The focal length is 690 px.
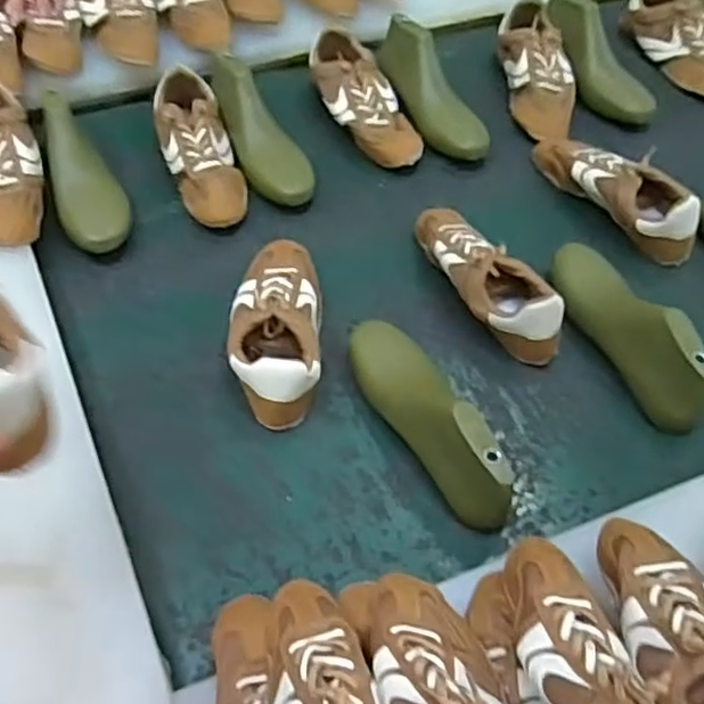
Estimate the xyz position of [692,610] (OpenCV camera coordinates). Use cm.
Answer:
(25.5, 19.7, 51.2)

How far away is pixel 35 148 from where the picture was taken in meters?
0.892

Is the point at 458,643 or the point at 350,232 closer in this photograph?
the point at 458,643

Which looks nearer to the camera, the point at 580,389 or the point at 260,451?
the point at 260,451

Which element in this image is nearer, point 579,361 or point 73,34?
point 579,361

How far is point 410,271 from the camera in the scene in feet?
2.993

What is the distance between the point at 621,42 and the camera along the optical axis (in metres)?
1.291

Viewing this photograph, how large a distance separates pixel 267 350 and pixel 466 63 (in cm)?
72.1

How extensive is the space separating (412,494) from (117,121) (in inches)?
27.83

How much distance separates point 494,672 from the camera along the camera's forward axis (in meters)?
0.500

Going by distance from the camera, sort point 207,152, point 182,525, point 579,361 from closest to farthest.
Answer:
point 182,525
point 579,361
point 207,152

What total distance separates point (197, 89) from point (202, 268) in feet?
0.999

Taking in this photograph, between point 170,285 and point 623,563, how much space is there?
59.2 centimetres

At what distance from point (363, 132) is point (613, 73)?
1.356 feet

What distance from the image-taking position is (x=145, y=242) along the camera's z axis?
0.908 meters

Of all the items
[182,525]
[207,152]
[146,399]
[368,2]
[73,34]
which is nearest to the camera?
[182,525]

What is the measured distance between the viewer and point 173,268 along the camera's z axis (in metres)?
0.875

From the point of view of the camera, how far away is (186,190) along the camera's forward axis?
3.122 feet

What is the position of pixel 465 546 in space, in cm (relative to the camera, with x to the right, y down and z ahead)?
(11.0, 19.5, 67.0)

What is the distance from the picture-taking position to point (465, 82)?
1.201 meters

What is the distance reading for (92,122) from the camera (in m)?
1.037

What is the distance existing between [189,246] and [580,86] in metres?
0.675

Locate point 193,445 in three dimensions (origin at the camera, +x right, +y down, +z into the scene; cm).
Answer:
(-17.4, 10.5, 73.1)
